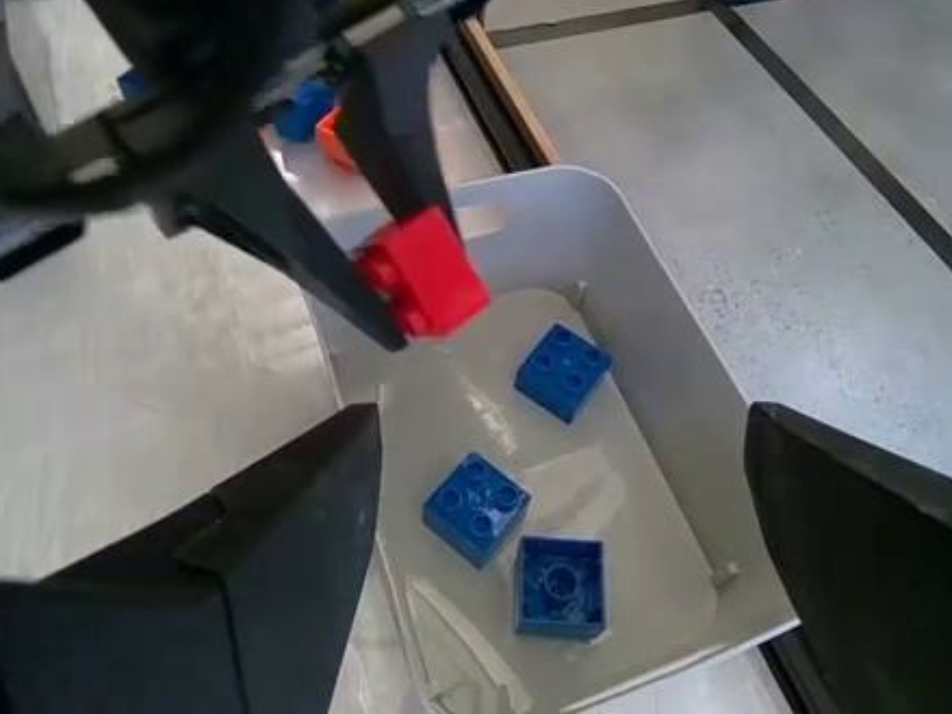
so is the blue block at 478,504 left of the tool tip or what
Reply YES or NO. YES
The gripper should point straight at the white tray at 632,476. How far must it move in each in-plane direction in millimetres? 51 to the right; 116 down
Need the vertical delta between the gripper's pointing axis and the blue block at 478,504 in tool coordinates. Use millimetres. 109 down
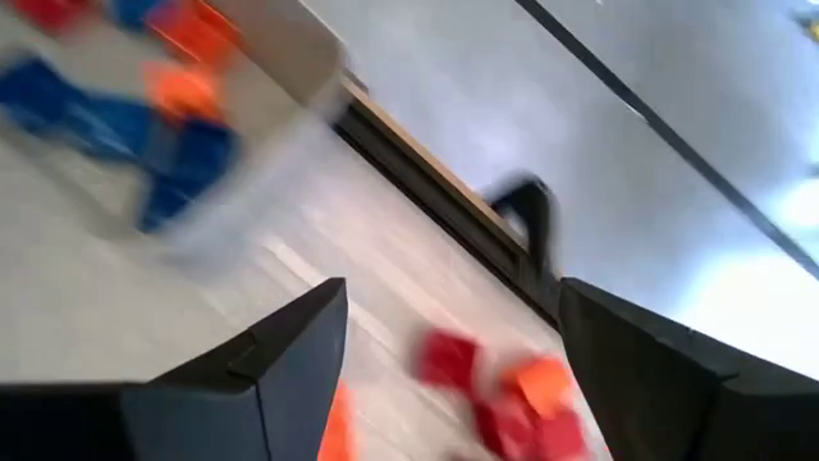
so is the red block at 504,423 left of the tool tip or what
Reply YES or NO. NO
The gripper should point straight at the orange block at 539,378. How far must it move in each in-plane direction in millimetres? 65 to the right; 110 down
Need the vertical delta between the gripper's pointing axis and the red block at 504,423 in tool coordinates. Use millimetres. 126 down
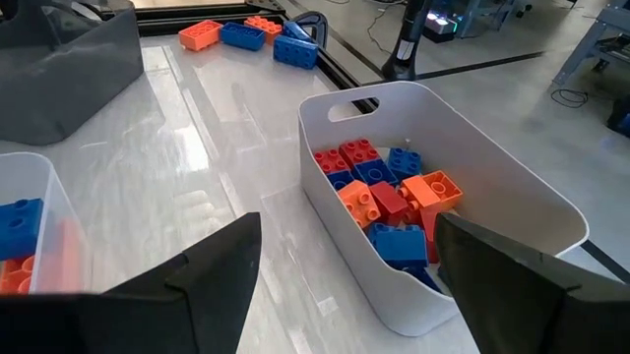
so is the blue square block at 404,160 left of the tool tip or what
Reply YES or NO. NO
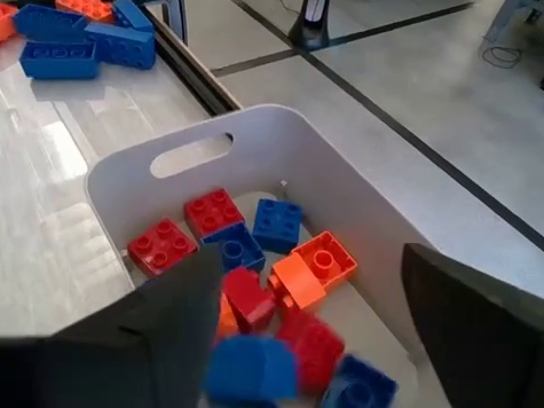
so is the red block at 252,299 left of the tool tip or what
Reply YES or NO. YES
